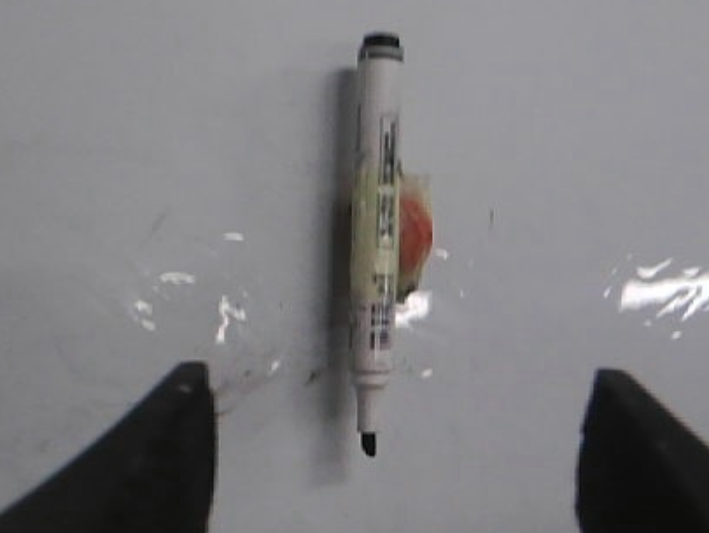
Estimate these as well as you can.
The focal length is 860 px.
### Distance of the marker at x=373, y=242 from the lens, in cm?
27.5

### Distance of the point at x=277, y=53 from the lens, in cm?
28.0

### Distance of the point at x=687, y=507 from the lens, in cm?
8.6

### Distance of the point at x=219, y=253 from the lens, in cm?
27.7

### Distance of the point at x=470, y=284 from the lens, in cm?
30.4

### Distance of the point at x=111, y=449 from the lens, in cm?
9.1

